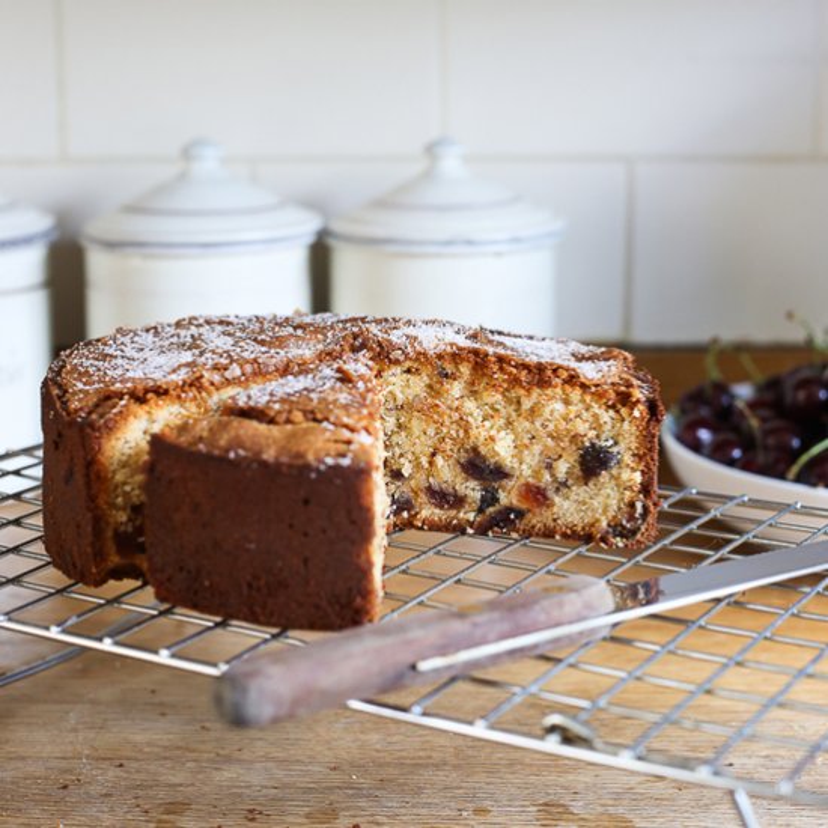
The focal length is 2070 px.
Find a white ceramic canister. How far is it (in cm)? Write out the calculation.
Position in the image: (197, 249)
Edge pixels: (86, 273), (321, 225)
Size in pixels = √((321 - 86)² + (273 - 225)²) = 240 px
Actual size ≈ 11.0 cm
Distance from the camera = focal length · actual size / size in pixels = 2070 · 11.0 / 240 = 94.9 cm
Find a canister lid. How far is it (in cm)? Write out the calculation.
Position in the image: (203, 211)
Edge pixels: (86, 226), (318, 214)
Size in pixels = √((318 - 86)² + (226 - 214)²) = 232 px
Actual size ≈ 10.6 cm
Distance from the camera = focal length · actual size / size in pixels = 2070 · 10.6 / 232 = 94.6 cm
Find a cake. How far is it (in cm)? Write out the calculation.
Position in the image: (331, 455)
Edge pixels: (47, 473), (657, 432)
Size in pixels = √((657 - 47)² + (473 - 432)²) = 611 px
Actual size ≈ 21.1 cm
Distance from the camera = focal length · actual size / size in pixels = 2070 · 21.1 / 611 = 71.5 cm
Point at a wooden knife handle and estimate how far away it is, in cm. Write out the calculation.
Position in the image: (399, 651)
Edge pixels: (216, 702), (610, 593)
Size in pixels = √((610 - 216)² + (702 - 593)²) = 409 px
Actual size ≈ 11.6 cm
Distance from the camera = focal length · actual size / size in pixels = 2070 · 11.6 / 409 = 58.7 cm
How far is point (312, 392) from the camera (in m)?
0.702
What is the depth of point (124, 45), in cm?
103.2
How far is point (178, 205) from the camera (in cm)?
94.4
